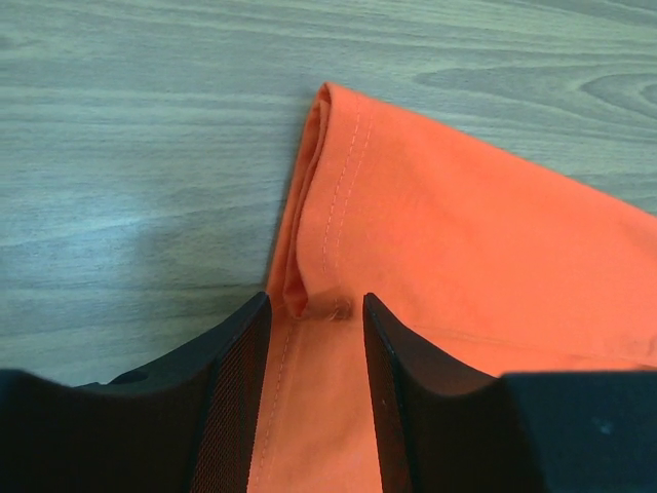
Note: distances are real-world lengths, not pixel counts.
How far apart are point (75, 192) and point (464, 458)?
144mm

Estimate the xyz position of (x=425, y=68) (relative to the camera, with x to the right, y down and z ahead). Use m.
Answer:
(0.041, -0.081, 0.176)

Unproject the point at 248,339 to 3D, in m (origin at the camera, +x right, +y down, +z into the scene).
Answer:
(-0.022, 0.023, 0.107)

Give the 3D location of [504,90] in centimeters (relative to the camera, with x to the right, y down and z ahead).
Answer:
(8.3, -7.7, 19.1)

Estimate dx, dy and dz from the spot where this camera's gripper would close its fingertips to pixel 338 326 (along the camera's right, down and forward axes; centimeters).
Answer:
(0.9, 1.5, 2.0)

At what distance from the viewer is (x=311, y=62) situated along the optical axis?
0.523ft

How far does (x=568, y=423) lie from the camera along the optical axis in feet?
0.10

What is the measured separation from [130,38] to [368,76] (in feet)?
0.29

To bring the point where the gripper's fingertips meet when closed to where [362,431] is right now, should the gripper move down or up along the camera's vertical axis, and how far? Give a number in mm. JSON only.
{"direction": "down", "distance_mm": 64}

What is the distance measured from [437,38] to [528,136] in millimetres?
66

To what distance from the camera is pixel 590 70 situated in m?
0.21

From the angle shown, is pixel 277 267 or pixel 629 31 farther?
pixel 629 31

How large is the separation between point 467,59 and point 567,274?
121 mm

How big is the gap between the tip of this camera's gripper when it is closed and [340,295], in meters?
0.02

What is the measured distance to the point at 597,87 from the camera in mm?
211

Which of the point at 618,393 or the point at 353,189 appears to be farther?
the point at 353,189

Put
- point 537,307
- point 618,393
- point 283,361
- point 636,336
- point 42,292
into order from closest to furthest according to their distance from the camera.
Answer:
1. point 618,393
2. point 42,292
3. point 283,361
4. point 537,307
5. point 636,336

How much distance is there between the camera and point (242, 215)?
0.511ft

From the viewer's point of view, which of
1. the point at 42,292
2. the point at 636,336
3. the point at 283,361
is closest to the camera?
the point at 42,292

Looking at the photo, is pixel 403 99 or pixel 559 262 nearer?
pixel 403 99

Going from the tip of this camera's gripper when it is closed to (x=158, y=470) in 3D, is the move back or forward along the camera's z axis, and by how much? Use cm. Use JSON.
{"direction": "back", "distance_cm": 9.1}

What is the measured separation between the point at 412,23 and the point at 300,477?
0.20m

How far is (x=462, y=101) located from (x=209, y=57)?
112mm

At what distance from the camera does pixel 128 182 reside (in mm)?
141

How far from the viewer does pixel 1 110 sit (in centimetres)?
12.7

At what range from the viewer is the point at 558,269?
207mm

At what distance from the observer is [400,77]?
17.3cm
